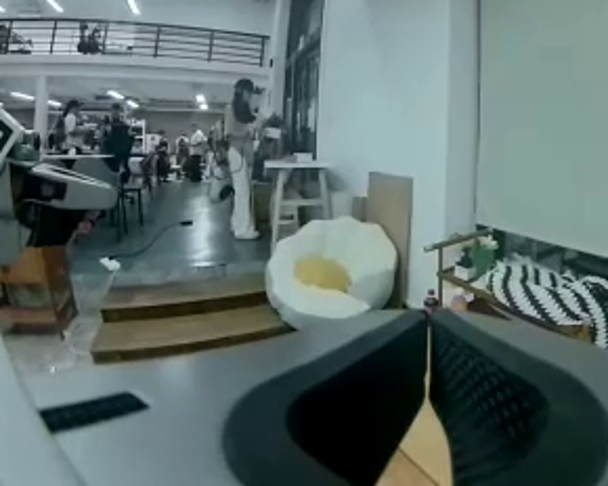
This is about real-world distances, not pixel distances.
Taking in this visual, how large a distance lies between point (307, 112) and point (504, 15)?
3.188 meters

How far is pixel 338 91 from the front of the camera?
300.6 centimetres

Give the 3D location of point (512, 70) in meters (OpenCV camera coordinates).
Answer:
(1.011, -0.861, 1.191)

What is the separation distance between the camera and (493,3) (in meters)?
1.187

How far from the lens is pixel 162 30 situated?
14.834 feet

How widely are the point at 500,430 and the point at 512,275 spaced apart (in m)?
1.174

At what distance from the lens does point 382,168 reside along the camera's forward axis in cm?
228.8

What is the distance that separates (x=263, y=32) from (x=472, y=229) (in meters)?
4.884

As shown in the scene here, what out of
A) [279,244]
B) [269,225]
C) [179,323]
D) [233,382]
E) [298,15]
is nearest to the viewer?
[233,382]

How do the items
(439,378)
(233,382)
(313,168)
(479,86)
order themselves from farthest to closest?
(313,168), (479,86), (439,378), (233,382)

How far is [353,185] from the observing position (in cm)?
287.1

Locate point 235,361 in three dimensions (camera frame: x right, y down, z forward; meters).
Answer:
(-0.018, 0.030, 0.088)

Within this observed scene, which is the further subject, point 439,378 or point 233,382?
point 439,378

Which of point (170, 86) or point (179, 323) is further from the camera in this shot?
point (170, 86)

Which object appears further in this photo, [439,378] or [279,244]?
[279,244]

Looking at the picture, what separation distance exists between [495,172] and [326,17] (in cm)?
302.6

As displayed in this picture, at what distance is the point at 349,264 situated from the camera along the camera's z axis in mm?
2311

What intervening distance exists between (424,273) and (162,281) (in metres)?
1.918

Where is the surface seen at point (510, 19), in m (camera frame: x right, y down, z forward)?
(0.996, -1.146, 1.117)

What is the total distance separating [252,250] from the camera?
3.107 meters

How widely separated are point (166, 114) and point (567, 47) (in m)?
5.145

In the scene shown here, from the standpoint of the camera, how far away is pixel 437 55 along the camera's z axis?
4.856ft

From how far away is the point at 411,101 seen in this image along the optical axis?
1789 mm
